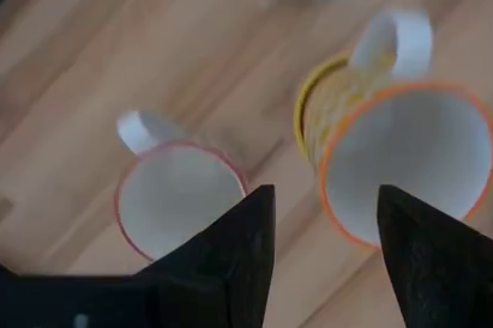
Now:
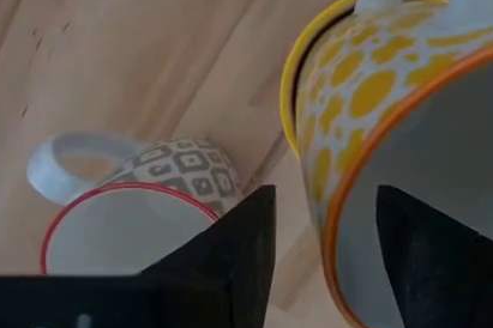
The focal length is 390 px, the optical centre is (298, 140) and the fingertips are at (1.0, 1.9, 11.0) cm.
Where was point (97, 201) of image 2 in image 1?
[163, 156]
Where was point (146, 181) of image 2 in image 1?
[201, 146]
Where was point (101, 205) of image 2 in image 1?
[164, 158]
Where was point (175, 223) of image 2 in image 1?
[213, 180]
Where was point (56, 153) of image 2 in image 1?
[141, 117]
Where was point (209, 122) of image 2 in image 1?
[231, 120]
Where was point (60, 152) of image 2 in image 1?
[143, 116]
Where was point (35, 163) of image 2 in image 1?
[124, 122]
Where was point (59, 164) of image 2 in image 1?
[140, 125]
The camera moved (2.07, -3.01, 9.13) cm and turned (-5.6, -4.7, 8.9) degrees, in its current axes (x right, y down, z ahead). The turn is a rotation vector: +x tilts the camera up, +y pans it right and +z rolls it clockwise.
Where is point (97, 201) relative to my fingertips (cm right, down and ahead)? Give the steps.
Same point in image 1: (163, 156)
Lens distortion: small
Corrected for the turn = (163, 156) rotated by (5.6, 4.7, -8.9) degrees = (199, 136)
Disparity in x = 199 - 97 = 102 px
Pixels from centre = 199 - 298 = -99 px
Depth = (focal length × move right - pixels from centre × move ahead) / disparity = (390 × 2.07 - (-99) × 9.13) / 102 = (807.3 - (-903.87)) / 102 = 1711.17 / 102 = 16.8 cm
Right of the camera = (x - centre x) × depth / focal length = (97 - 298) × 16.8 / 390 = -8.7 cm
Down from the camera = (y - centre y) × depth / focal length = (201 - 140) × 16.8 / 390 = 2.6 cm
From the fingertips = (right, down, depth) - fingertips = (-8.7, 2.6, 16.8) - (1.0, 1.9, 11.0) = (-9.7, 0.7, 5.8) cm
Would the fingertips close on that exact spot? no
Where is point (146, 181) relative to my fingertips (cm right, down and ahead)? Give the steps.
Same point in image 1: (201, 146)
Lens distortion: small
Corrected for the turn = (201, 146) rotated by (5.6, 4.7, -8.9) degrees = (233, 120)
Disparity in x = 233 - 146 = 87 px
Pixels from centre = 233 - 298 = -65 px
Depth = (focal length × move right - pixels from centre × move ahead) / disparity = (390 × 2.07 - (-65) × 9.13) / 87 = (807.3 - (-593.45)) / 87 = 1400.75 / 87 = 16.1 cm
Right of the camera = (x - centre x) × depth / focal length = (146 - 298) × 16.1 / 390 = -6.3 cm
Down from the camera = (y - centre y) × depth / focal length = (181 - 140) × 16.1 / 390 = 1.7 cm
From the fingertips = (right, down, depth) - fingertips = (-6.3, 1.7, 16.1) - (1.0, 1.9, 11.0) = (-7.3, -0.2, 5.1) cm
Would the fingertips close on that exact spot? no
